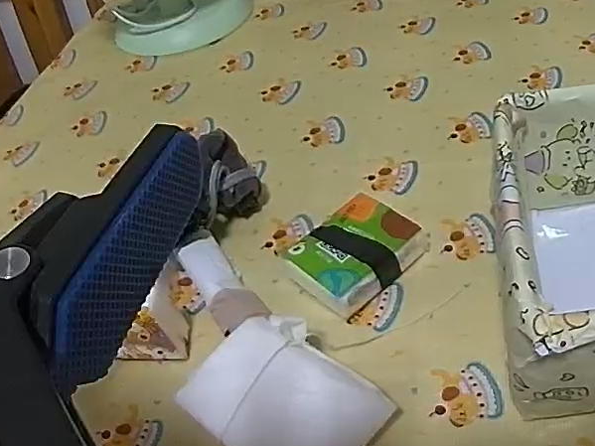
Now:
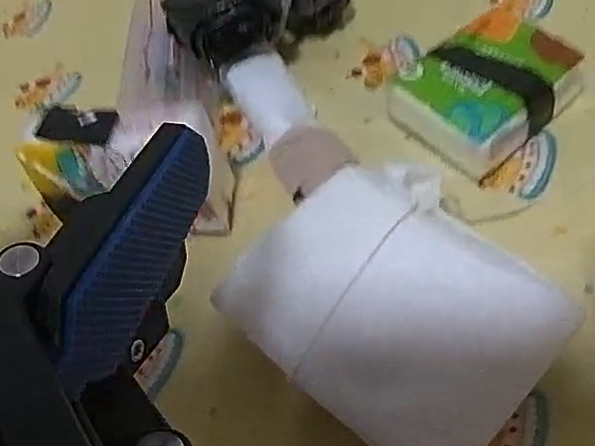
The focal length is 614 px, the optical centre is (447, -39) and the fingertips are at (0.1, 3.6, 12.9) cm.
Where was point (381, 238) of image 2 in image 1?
[266, 362]
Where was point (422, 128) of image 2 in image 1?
[308, 286]
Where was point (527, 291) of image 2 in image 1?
[355, 395]
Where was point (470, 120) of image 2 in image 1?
[332, 282]
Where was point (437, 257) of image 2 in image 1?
[300, 373]
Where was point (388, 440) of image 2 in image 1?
out of view
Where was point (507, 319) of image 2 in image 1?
[341, 411]
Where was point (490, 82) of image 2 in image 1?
[348, 255]
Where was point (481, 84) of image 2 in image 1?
[342, 256]
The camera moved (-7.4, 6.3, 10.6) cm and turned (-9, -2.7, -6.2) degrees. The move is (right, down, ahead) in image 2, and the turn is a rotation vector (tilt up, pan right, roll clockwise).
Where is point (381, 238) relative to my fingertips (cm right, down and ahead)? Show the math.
Same point in image 1: (266, 362)
Lens distortion: too large to triangulate
Depth ≈ 16.5 cm
Right of the camera ≈ -1.9 cm
Down from the camera ≈ 8.1 cm
From the fingertips = (right, down, depth) - fingertips = (-1.9, 8.1, 16.5) - (0.1, 3.6, 12.9) = (-2.0, 4.5, 3.6) cm
Between the fingers? no
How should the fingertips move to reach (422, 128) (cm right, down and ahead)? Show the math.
Same point in image 1: (308, 286)
Lens distortion: too large to triangulate
Depth ≈ 24.0 cm
Right of the camera ≈ -1.0 cm
Down from the camera ≈ 6.7 cm
From the fingertips = (right, down, depth) - fingertips = (-1.0, 6.7, 24.0) - (0.1, 3.6, 12.9) = (-1.1, 3.1, 11.1) cm
Between the fingers? no
